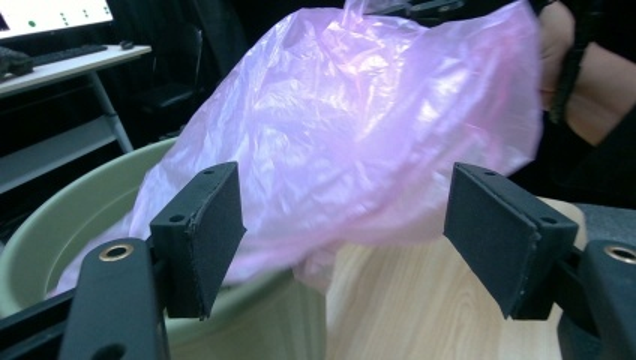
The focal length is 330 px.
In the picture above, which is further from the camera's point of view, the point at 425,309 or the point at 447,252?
the point at 447,252

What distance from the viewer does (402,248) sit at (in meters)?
0.429

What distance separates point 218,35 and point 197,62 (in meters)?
0.517

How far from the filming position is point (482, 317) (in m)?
0.336

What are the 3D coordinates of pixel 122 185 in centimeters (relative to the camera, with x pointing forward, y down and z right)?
(28.6, 0.5, -17.2)

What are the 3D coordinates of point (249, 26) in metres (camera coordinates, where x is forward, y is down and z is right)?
(1.333, -0.632, -0.275)

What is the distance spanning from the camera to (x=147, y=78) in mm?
2025

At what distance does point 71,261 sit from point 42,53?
183.2 centimetres

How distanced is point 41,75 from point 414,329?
1574 mm

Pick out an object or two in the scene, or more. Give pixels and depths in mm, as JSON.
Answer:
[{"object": "green bin", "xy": [68, 218], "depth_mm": 245}]

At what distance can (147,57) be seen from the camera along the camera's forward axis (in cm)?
198.9

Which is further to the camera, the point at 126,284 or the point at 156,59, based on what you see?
the point at 156,59

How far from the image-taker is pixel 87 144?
175.7 cm

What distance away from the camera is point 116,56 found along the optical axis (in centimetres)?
143.9

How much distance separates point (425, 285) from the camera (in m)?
0.376

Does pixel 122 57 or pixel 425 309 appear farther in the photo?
pixel 122 57

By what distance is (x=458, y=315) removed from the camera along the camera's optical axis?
341 millimetres

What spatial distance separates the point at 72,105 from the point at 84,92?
0.313 feet
